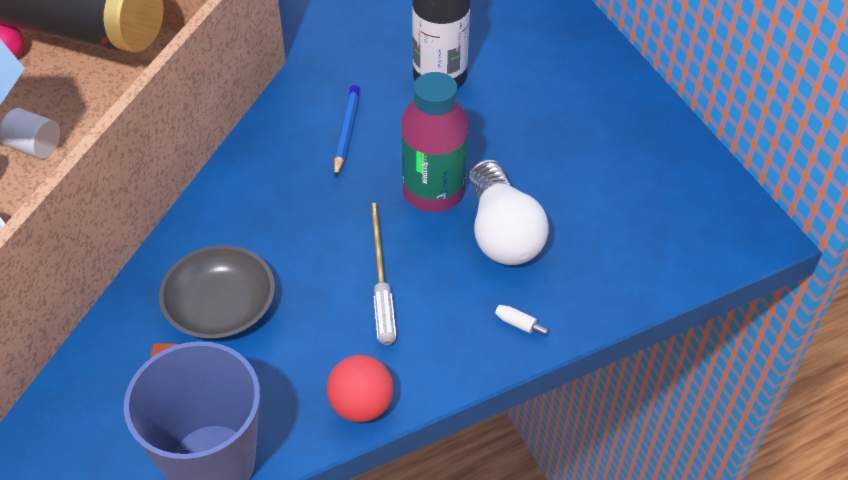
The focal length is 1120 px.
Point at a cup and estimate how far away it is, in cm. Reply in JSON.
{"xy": [196, 412], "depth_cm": 71.3}
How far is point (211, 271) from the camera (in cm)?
80.1
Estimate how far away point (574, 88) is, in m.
0.929
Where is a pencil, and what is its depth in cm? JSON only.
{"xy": [346, 127], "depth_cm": 88.9}
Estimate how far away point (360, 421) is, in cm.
71.6
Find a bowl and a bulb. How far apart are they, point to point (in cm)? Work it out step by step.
Bowl: pixel (216, 291), depth: about 79.3 cm
Bulb: pixel (506, 217), depth: about 77.6 cm
Difference in the image plane: about 21.0 cm
Depth difference = 79.3 - 77.6 = 1.7 cm
Total distance = sqrt(difference in the image plane^2 + depth difference^2) = sqrt(21.0^2 + 1.7^2) = 21.1 cm
